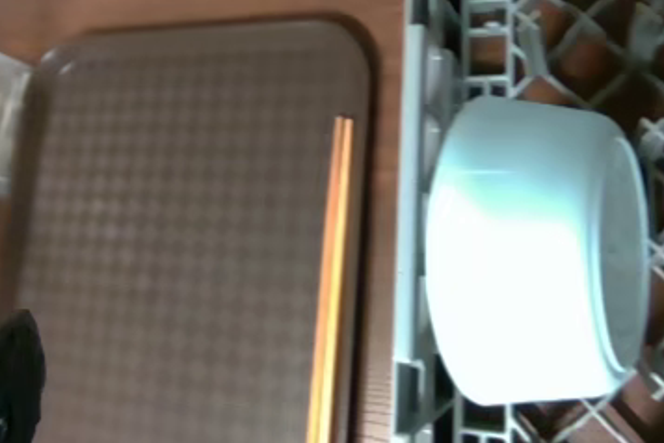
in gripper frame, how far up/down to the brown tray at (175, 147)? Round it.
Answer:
Down by 0.12 meters.
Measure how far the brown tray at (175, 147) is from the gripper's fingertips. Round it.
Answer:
0.38 meters.
